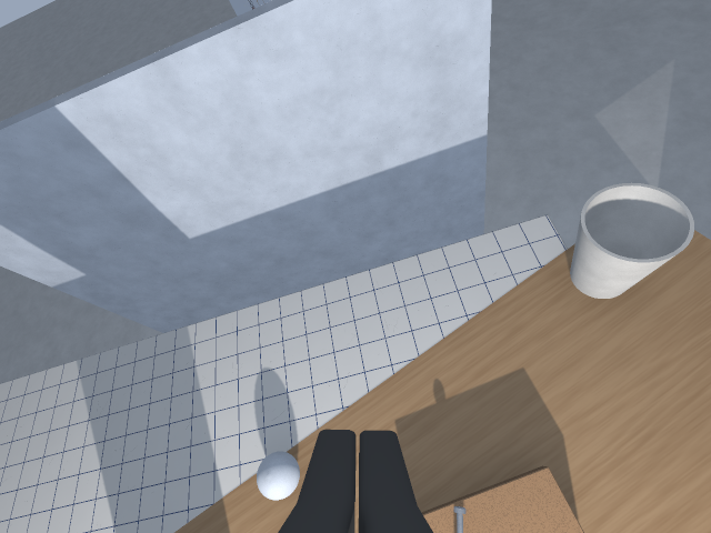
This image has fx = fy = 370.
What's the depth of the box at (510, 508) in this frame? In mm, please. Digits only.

297

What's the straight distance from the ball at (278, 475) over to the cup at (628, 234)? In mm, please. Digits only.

412

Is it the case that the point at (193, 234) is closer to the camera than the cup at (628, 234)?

No

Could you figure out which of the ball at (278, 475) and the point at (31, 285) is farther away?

point at (31, 285)

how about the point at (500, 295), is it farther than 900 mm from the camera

No

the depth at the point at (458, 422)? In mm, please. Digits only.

367

